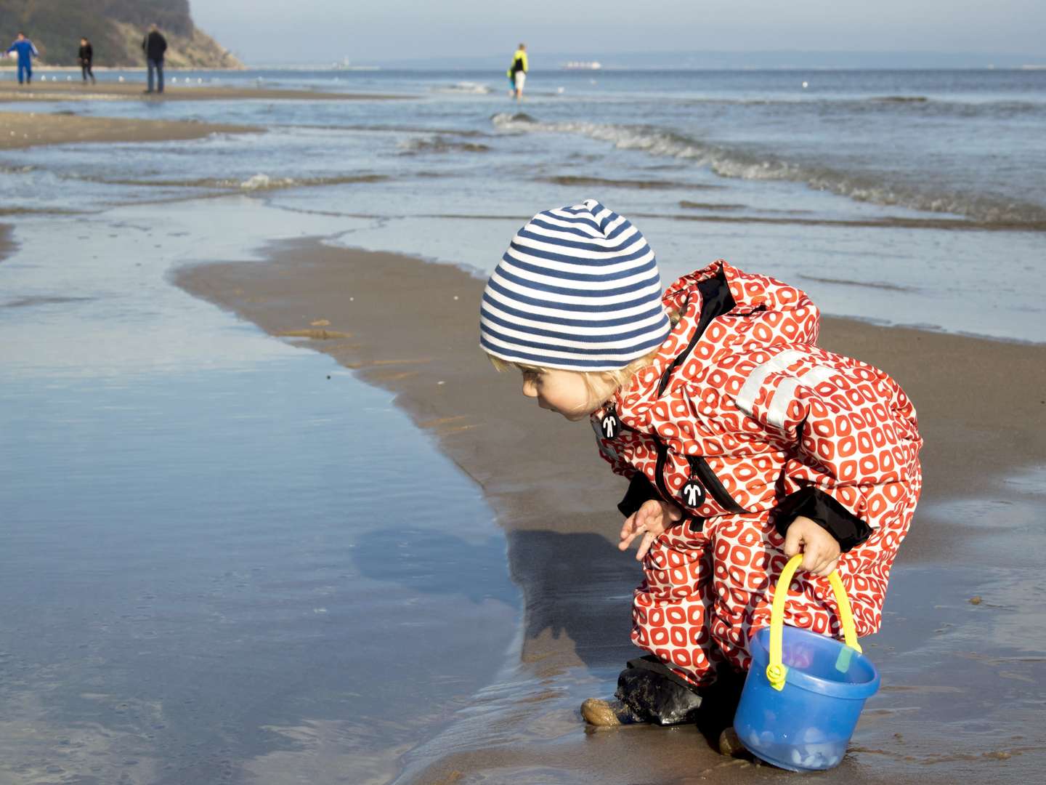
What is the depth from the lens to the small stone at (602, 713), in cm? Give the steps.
Opposite edges: (580, 713), (617, 713)
Physical size across the view ≈ 6.7 cm
Size in pixels = 617 - 580 = 37 px
Focal length ≈ 1210 px
Distance from the camera = focal length · physical size / size in pixels = 1210 · 6.7 / 37 = 219.1 cm
